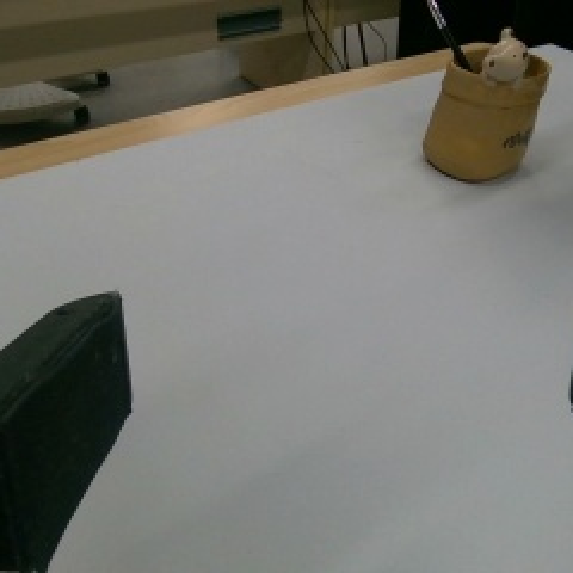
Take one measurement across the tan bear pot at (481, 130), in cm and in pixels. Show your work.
True span ≈ 7.3 cm
Edges: (440, 97), (533, 128)
Apparent span = √((533 - 440)² + (128 - 97)²) = 98 px
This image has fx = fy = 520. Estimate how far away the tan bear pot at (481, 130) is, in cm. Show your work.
Depth = focal length × true span / apparent span = 520 × 7.3 / 98 = 38.7 cm
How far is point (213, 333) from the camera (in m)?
0.278
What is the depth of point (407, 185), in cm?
39.7
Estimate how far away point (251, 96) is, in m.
0.562
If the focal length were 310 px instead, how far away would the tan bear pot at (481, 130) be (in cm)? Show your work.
Depth = focal length × true span / apparent span = 310 × 7.3 / 98 = 23.1 cm
